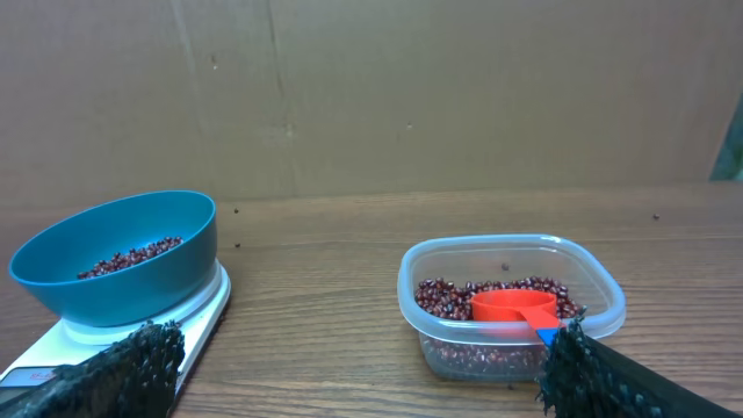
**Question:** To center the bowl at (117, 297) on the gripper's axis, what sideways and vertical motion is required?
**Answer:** Aligning the claw with the bowl at (117, 297) in the gripper's frame takes 7.8 inches to the left and 4.6 inches down.

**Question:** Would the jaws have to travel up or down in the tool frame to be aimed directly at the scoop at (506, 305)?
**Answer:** For pointing at the scoop at (506, 305), the required vertical shift in the tool frame is down.

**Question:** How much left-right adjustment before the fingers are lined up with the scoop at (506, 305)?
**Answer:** Just about 4.2 inches to the right.

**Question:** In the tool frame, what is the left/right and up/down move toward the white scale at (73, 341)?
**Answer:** You'd move 10.3 inches to the left and 6.9 inches down.

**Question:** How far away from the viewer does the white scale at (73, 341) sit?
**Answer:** 13.0 inches from the camera.

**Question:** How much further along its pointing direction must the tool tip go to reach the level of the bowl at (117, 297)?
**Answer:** Around 6.5 inches forward.

